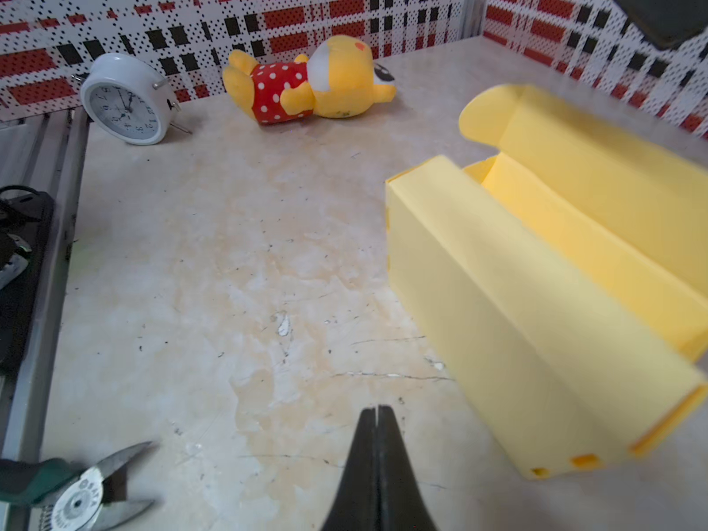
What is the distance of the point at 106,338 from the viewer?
0.238 metres

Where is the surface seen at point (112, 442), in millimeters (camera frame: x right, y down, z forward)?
(-148, 102, 195)

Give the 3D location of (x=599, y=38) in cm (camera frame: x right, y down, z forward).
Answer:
(40.1, -34.7, 45.1)

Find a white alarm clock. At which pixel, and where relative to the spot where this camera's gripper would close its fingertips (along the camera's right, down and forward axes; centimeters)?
(125, 98), offset (-26.8, -22.9, 26.3)

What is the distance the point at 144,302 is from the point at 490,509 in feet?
0.920

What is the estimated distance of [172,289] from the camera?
0.261 m

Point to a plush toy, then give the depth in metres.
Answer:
(309, 83), 0.366 metres

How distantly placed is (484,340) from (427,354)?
78 mm

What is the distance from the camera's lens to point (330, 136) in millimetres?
390

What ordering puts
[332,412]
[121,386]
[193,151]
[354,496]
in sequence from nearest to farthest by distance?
[354,496] → [332,412] → [121,386] → [193,151]

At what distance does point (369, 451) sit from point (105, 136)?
20.22 inches

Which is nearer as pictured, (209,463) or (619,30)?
(209,463)

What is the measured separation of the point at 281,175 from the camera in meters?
0.345

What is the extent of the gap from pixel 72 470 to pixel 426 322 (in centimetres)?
22.1

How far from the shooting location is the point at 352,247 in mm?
276

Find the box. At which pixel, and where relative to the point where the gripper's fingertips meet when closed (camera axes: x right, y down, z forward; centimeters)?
(539, 299), offset (7.0, -3.6, 2.1)

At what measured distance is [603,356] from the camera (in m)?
0.101

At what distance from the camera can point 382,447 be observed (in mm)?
76

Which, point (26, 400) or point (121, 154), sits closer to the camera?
point (26, 400)

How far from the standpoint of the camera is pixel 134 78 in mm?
342
